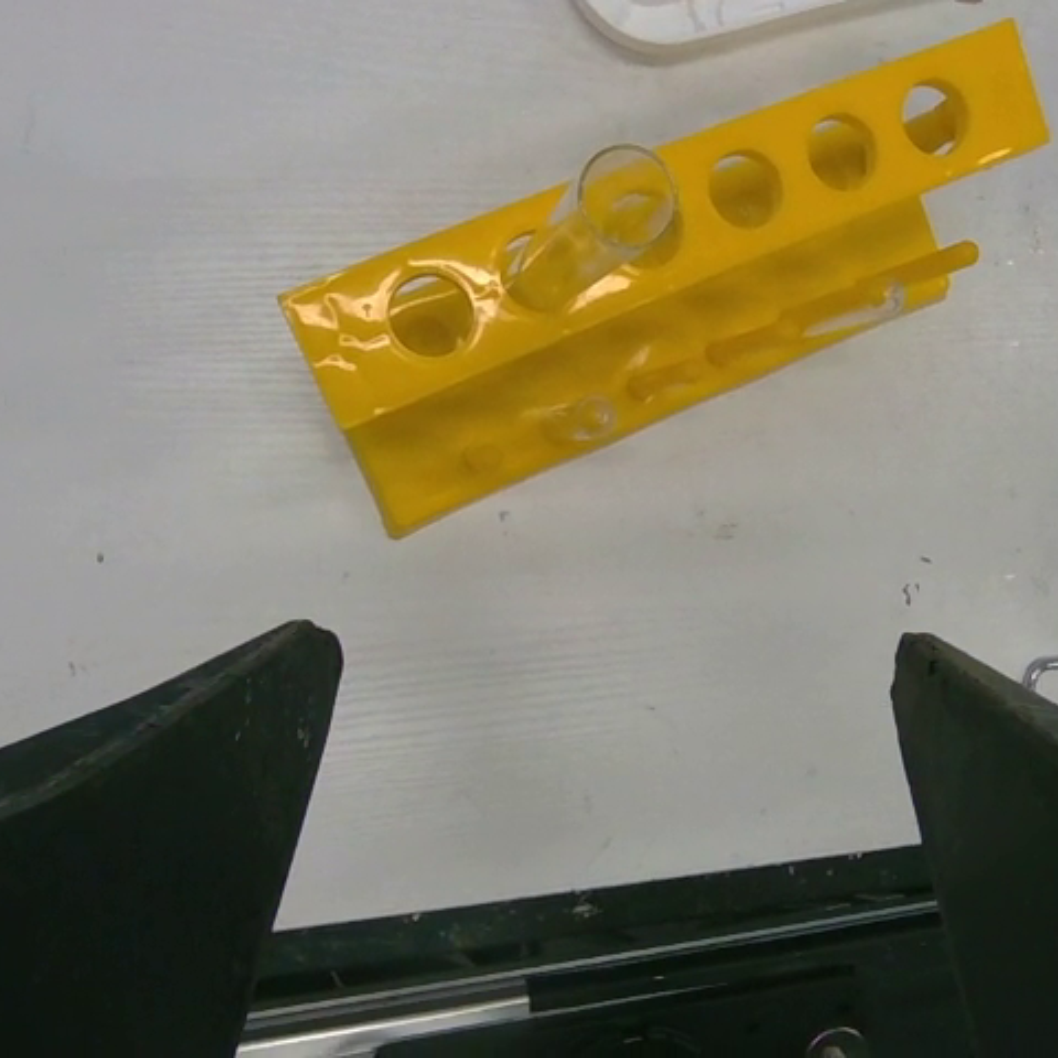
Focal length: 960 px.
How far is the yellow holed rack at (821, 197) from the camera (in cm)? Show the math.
True size ≈ 22.5 cm
Opposite edges: (336, 418), (1038, 110)
Size in the image = √((1038 - 336)² + (418 - 110)²) = 767 px
Distance = focal length × true size / size in the image = 960 × 22.5 / 767 = 28.2 cm
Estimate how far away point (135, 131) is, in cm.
31.4
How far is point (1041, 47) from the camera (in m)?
0.384
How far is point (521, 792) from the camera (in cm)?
36.4
